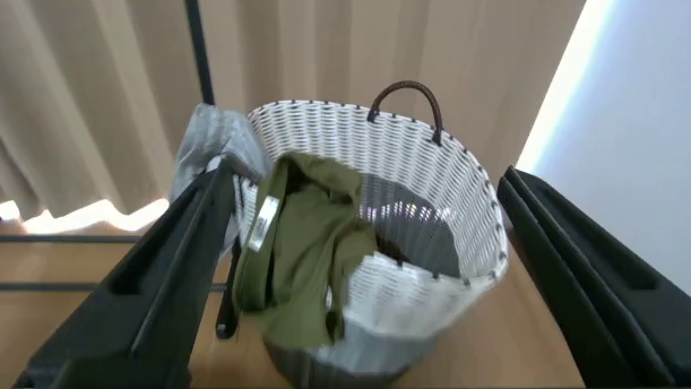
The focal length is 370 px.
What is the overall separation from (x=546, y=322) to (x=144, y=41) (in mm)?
1083

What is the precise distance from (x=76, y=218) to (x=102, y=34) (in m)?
0.500

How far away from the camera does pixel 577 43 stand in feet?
2.672

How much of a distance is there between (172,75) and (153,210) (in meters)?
0.397

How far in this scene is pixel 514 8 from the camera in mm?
821

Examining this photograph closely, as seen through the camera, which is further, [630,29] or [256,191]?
[630,29]

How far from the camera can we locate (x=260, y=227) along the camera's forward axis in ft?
1.351

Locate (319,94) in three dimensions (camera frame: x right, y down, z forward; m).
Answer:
(-0.064, -0.246, 0.911)

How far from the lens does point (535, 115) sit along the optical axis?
38.54 inches

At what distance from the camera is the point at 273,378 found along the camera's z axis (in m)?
0.701

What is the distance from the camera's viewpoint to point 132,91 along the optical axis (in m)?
0.843

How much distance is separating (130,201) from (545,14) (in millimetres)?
1133

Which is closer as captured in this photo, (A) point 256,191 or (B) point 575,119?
(A) point 256,191

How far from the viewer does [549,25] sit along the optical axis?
0.857 m

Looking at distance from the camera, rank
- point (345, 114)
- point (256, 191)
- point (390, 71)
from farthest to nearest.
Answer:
point (390, 71) > point (345, 114) > point (256, 191)

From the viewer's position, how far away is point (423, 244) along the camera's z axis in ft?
2.263

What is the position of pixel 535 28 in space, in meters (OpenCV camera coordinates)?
(0.440, -0.383, 0.855)

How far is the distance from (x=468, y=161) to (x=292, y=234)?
29.8cm

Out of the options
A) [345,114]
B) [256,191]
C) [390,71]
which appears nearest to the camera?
[256,191]

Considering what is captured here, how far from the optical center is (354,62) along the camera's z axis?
2.884 ft

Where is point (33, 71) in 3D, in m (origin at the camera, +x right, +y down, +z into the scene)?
(-0.672, -0.265, 0.782)

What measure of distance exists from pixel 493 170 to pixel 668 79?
48.5 cm
